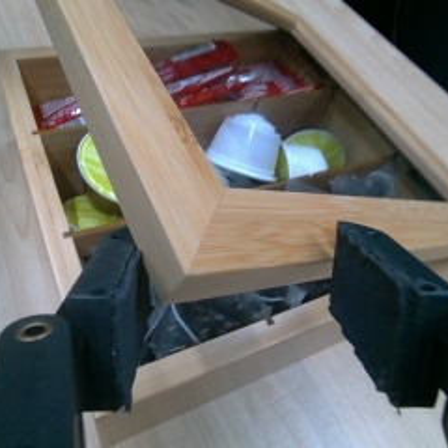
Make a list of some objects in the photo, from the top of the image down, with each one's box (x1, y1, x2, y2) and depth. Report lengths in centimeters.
1. red packet: [153, 39, 239, 84], 28.9 cm
2. red packet: [175, 62, 315, 108], 31.2 cm
3. red packet: [166, 65, 233, 101], 27.3 cm
4. clear plastic wrapper: [329, 164, 396, 198], 24.2 cm

